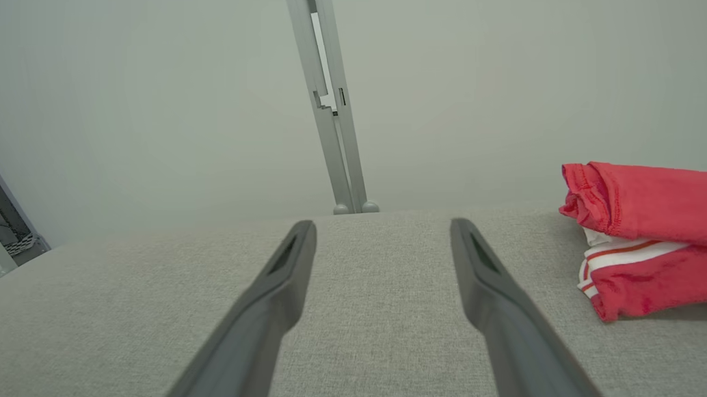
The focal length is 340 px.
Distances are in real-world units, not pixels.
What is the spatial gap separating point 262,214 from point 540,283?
702 millimetres

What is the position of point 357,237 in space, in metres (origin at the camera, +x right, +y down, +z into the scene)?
(0.005, 0.047, 0.410)

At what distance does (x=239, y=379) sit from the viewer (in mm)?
64

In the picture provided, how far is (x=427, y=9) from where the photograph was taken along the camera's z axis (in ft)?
1.960

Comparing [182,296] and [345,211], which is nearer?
[182,296]

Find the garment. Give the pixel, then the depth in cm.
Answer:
[685, 238], 21.9 cm

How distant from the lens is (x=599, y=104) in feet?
1.990

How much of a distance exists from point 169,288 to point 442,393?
1.021 feet

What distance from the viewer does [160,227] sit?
94.7 cm

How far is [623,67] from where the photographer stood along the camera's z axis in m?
0.573

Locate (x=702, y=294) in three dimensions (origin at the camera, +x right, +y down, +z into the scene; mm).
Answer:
(239, 66, 211)

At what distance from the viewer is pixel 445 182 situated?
2.414 ft

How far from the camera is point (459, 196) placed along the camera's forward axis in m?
0.743

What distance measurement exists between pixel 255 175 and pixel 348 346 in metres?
0.628

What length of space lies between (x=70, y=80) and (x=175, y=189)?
338 millimetres

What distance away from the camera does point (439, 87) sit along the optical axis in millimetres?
650

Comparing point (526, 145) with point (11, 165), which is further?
point (11, 165)

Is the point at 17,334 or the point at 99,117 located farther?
the point at 99,117
